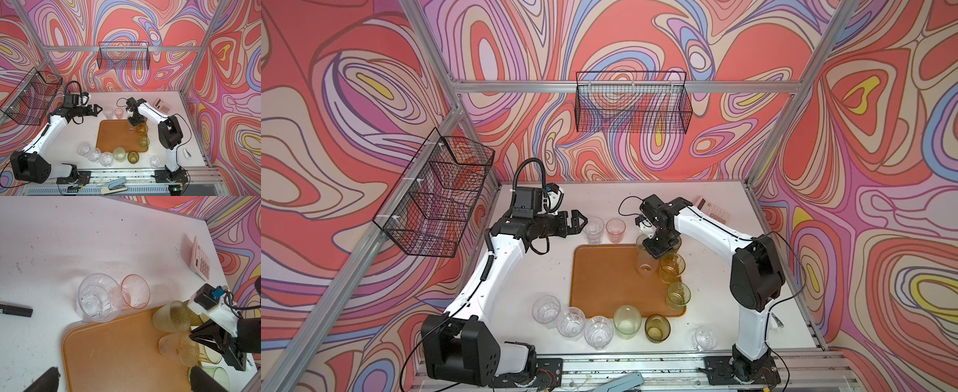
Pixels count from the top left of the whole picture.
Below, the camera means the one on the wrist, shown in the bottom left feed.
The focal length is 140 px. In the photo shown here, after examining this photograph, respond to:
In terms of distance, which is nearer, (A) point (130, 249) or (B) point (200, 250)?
(A) point (130, 249)

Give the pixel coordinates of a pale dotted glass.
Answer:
(177, 347)

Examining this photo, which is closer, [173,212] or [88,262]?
[88,262]

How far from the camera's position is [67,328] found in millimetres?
275

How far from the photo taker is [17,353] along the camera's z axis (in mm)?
225

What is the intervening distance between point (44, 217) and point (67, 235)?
0.06 meters

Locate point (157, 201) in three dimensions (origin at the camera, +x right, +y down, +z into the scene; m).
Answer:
(0.105, -0.339, 0.555)

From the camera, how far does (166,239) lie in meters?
0.52

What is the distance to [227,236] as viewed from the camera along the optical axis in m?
0.71

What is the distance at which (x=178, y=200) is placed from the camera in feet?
1.92

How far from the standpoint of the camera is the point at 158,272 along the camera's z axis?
1.495 feet

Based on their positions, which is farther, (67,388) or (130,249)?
(130,249)

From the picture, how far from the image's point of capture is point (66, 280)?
298mm

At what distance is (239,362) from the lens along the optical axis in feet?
0.79

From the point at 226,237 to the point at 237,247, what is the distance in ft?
0.23

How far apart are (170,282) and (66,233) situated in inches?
13.31

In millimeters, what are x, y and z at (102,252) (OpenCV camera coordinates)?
(-77, -104, 365)

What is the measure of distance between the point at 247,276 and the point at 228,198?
349 millimetres
